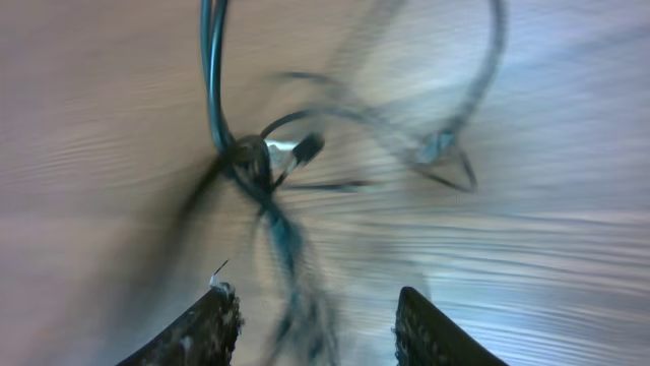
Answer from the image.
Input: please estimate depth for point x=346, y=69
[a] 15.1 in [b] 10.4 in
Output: b
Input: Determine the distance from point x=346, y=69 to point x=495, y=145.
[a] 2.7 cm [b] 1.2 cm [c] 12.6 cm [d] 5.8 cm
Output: c
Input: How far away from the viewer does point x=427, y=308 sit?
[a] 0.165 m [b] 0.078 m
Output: b
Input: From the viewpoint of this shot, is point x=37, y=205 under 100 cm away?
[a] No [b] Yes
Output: b
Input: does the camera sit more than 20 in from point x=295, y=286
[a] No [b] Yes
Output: a
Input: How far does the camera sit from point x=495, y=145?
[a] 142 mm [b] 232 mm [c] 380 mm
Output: b
